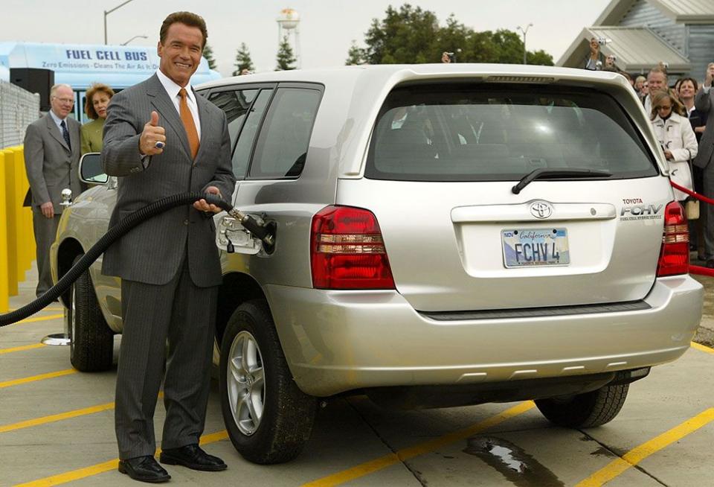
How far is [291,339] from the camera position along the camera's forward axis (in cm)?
468

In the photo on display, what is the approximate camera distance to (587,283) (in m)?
4.71

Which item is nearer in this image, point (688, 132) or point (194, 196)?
point (194, 196)

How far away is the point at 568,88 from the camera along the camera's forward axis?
16.6 feet

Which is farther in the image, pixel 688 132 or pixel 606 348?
pixel 688 132

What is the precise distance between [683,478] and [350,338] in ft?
5.76

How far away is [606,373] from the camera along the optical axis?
16.3ft

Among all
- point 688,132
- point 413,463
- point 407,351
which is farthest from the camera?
point 688,132

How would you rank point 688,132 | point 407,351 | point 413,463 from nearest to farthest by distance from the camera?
point 407,351 < point 413,463 < point 688,132

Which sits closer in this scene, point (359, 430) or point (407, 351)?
point (407, 351)

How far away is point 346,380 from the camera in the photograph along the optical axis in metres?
4.50

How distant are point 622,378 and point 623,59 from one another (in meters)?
32.9

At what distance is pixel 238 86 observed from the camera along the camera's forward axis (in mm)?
5902

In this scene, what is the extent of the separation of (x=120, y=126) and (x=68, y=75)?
26.5 m

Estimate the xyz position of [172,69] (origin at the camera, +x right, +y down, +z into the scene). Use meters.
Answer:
(-0.79, -0.75, 4.93)

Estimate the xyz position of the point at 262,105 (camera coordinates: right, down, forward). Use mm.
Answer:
(-456, -669, 5547)

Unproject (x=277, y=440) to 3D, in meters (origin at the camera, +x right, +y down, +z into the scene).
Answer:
(-0.34, 0.85, 4.97)

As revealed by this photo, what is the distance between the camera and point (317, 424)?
6070 mm

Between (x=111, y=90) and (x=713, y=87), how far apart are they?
6690mm

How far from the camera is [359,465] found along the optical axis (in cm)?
530

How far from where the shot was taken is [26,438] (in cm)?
577

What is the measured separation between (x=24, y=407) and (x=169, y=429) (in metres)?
1.66

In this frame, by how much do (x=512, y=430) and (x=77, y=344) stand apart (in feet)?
9.86
